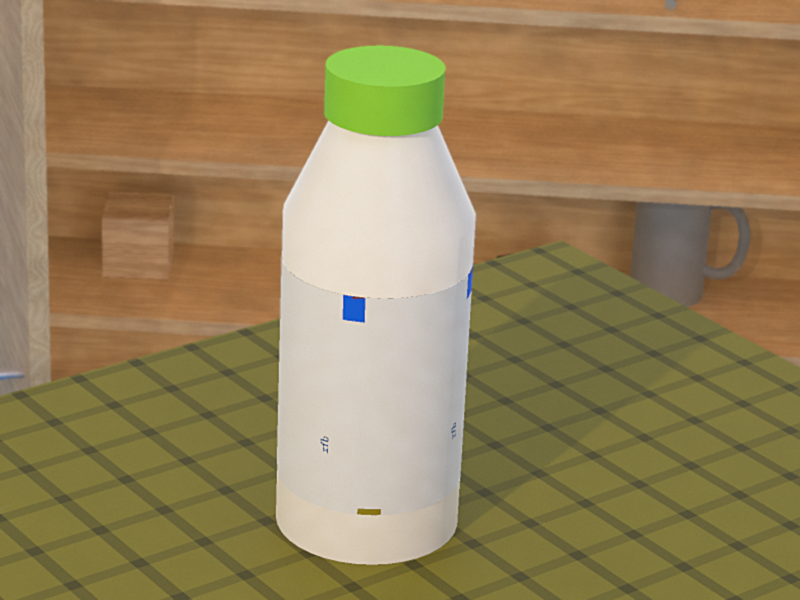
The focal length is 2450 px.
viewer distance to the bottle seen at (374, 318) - 616 millimetres
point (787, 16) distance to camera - 1961 millimetres
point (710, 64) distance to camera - 2129 millimetres
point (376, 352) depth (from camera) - 620 millimetres
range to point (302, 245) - 618 millimetres
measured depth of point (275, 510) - 671 millimetres
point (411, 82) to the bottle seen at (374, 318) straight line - 60 millimetres
